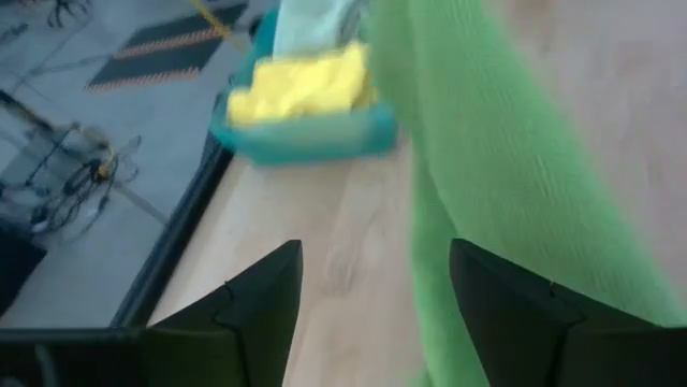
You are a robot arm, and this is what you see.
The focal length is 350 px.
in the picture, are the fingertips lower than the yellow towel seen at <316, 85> Yes
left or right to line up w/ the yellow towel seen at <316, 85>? Left
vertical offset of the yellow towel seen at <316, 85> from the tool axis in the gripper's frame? Up: 1.6 in
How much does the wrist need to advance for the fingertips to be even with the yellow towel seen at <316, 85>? 10.9 in
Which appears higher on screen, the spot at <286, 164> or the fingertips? The spot at <286, 164>
